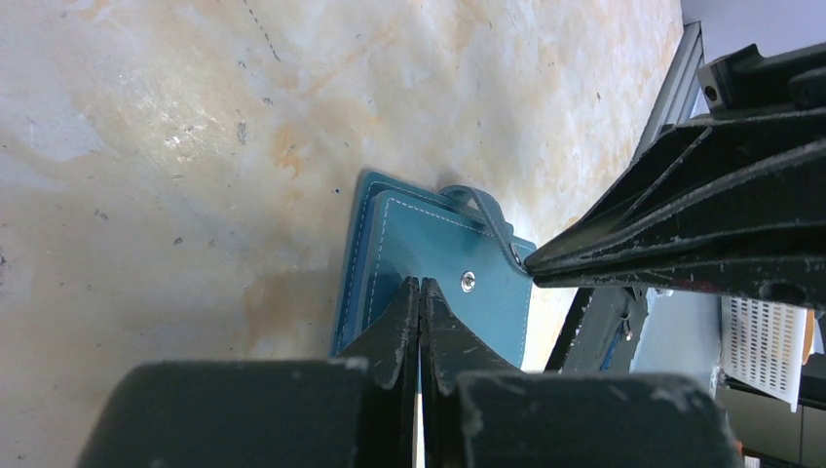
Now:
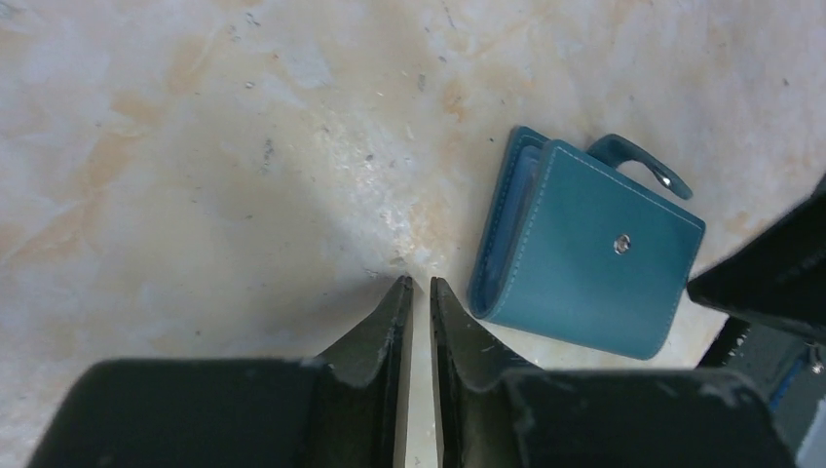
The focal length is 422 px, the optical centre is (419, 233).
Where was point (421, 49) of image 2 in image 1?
[237, 90]
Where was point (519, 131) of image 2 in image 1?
[367, 176]
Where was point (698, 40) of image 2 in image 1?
[533, 60]
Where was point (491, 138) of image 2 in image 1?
[337, 190]
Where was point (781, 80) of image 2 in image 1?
[595, 93]
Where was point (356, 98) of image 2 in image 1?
[146, 166]
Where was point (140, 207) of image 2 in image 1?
out of view
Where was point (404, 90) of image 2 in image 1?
[219, 145]
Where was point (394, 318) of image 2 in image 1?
on the gripper
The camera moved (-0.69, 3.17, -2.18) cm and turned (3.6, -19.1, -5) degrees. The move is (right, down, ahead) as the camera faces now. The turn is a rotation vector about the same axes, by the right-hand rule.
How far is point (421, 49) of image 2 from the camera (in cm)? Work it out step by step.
Match in image 1: (237, 90)
Lens distortion: small
With the camera's turn undone = (237, 90) rotated by (-3.6, 19.1, 5) degrees = (400, 121)
Shift in y = 121 - 49 = 72 px
Pixels from centre = 121 - 233 = -112 px
Depth = (focal length * move down - pixels from centre * move ahead) / shift = (422 * 3.17 - (-112) * (-2.18)) / 72 = (1337.74 - 244.16) / 72 = 1093.58 / 72 = 15.2 cm
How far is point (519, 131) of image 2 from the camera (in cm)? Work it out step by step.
Match in image 1: (367, 176)
Lens distortion: small
With the camera's turn undone = (367, 176) rotated by (-3.6, 19.1, 5) degrees = (513, 204)
Shift in y = 204 - 131 = 73 px
Pixels from centre = 204 - 233 = -29 px
Depth = (focal length * move down - pixels from centre * move ahead) / shift = (422 * 3.17 - (-29) * (-2.18)) / 73 = (1337.74 - 63.22) / 73 = 1274.52 / 73 = 17.5 cm
